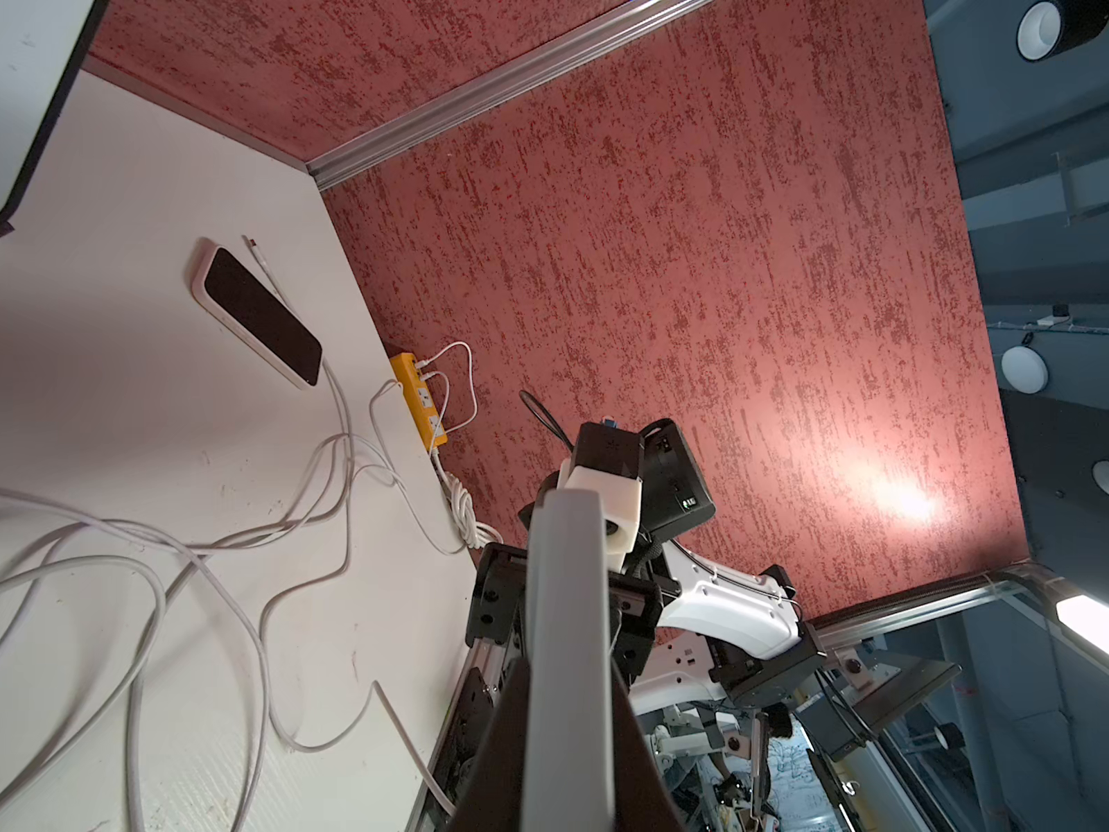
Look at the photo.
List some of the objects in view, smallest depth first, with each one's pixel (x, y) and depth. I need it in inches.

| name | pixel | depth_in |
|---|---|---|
| black smartphone | [220, 283] | 17.6 |
| yellow power strip | [418, 399] | 30.9 |

